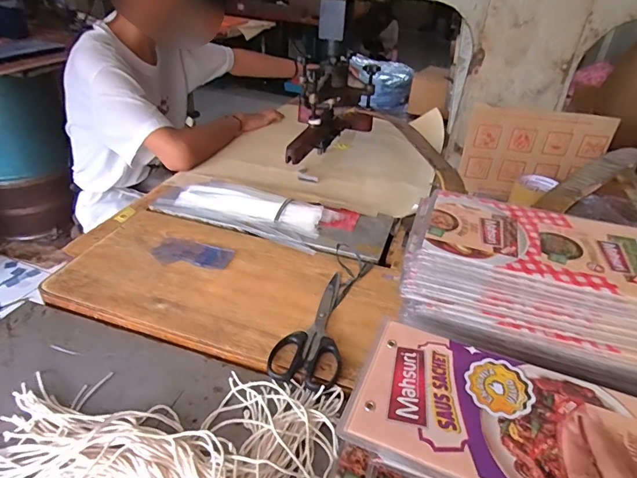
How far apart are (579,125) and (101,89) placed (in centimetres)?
90.4

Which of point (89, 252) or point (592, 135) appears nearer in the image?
point (89, 252)

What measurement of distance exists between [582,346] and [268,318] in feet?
1.07

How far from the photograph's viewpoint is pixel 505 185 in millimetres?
806

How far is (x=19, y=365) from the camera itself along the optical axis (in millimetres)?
441

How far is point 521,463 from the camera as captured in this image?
0.963ft

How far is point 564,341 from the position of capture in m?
0.38

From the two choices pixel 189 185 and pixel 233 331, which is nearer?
pixel 233 331

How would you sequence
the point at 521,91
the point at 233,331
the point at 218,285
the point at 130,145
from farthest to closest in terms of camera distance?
the point at 130,145 → the point at 521,91 → the point at 218,285 → the point at 233,331

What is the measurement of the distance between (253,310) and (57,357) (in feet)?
0.70

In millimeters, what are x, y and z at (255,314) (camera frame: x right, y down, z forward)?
(-77, 92, 514)

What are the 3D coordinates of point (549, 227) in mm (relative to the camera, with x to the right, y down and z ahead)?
(232, -11, 422)

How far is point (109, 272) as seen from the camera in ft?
1.85

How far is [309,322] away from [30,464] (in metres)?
0.29

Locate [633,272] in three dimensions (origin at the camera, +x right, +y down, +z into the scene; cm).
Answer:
(27.3, 2.9, 36.4)

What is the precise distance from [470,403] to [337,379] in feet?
0.47

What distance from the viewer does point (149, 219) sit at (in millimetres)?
683

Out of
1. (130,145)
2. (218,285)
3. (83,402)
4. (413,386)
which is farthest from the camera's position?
(130,145)

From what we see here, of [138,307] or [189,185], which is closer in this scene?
[138,307]

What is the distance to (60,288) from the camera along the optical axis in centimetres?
53.1

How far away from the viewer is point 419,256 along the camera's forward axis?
1.267ft

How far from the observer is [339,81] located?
85.9 centimetres

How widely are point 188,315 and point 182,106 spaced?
833 millimetres
